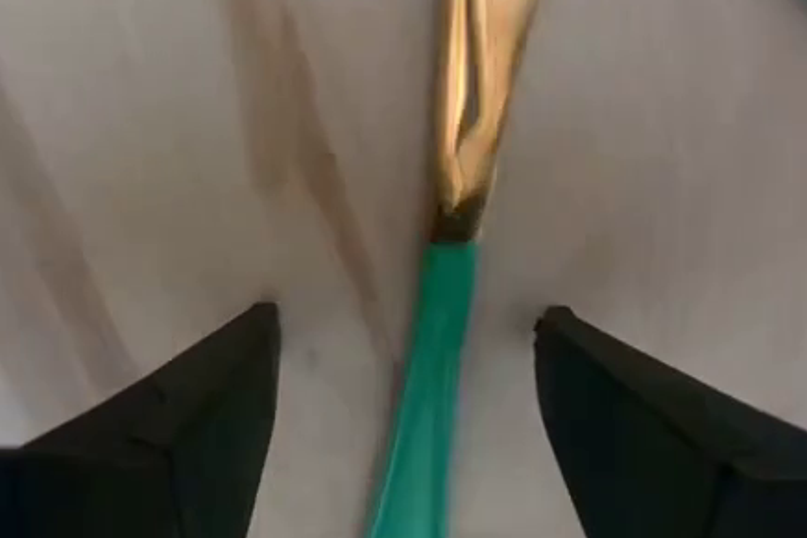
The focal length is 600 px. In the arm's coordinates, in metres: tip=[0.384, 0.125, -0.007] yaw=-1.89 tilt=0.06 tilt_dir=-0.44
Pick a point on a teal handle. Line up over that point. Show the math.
Teal handle: pixel (425, 435)
Where the gripper would land: (409, 317)
Gap right in the image: about 0.003 m
Gap up in the image: about -0.026 m
Image right, in the arm's axes = (cos(yaw), sin(yaw)) = (cos(-1.89), sin(-1.89)) = (-0.314, -0.949)
Image up, in the arm's axes = (-sin(yaw), cos(yaw)) = (0.949, -0.314)
Move = gap right * image right + gap up * image up = 0.003 * (-0.314, -0.949) + (-0.026) * (0.949, -0.314) = (-0.026, 0.005) m
New position = tip + move = (0.384, 0.125) + (-0.026, 0.005) = (0.358, 0.130) m
Length of the move = sqrt((-0.026)^2 + 0.005^2) = 0.026 m
Already lined up (within 0.02 m)? 0.026 >= 0.02, so no
